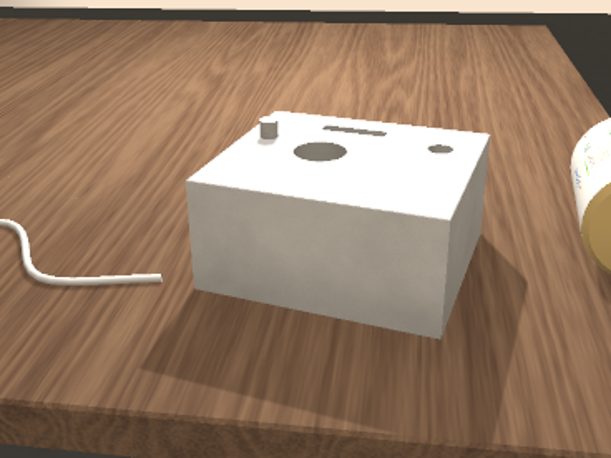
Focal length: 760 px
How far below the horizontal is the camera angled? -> roughly 27 degrees
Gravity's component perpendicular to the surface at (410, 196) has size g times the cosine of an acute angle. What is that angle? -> roughly 0 degrees
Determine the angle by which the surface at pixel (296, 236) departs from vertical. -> roughly 0 degrees
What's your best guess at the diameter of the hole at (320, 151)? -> roughly 34 mm
